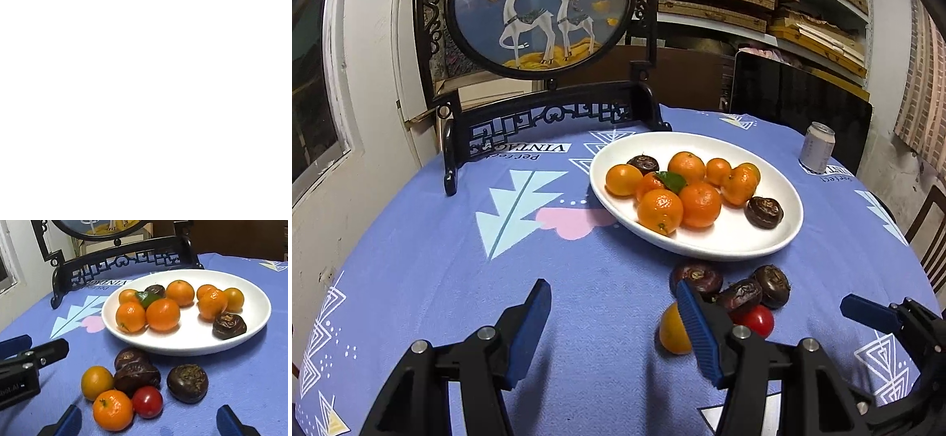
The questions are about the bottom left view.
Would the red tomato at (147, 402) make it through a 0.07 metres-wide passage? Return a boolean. true
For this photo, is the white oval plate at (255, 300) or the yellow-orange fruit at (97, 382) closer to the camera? The yellow-orange fruit is closer to the camera.
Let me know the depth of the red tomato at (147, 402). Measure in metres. 0.162 metres or so.
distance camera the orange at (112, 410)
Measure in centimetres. Its depth is about 15.5 centimetres.
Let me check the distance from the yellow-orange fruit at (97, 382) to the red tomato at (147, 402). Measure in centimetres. It's about 5.4 centimetres.
